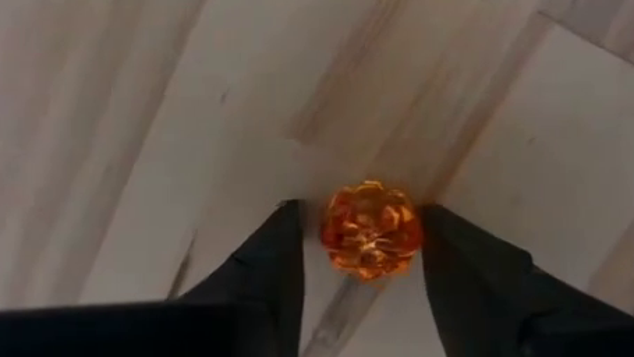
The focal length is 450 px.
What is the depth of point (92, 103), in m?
0.10
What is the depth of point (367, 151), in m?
0.10
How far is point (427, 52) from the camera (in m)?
0.09
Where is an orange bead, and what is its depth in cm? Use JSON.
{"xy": [371, 229], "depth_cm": 9.3}
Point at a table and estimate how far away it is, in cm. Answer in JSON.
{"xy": [594, 131], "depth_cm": 9.4}
